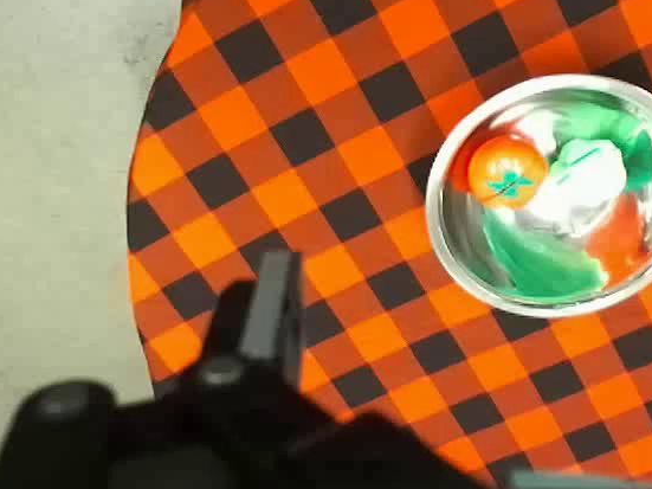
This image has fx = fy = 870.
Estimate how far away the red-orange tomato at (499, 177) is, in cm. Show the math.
Actual span ≈ 6.0 cm
Edge pixels: (484, 204), (523, 139)
Span in pixels = √((523 - 484)² + (204 - 139)²) = 76 px
Distance from the camera = focal length × actual span / span in pixels = 870 × 6.0 / 76 = 68.7 cm
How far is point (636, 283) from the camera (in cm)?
66.8
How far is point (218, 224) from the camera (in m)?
0.749
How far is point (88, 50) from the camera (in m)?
1.471
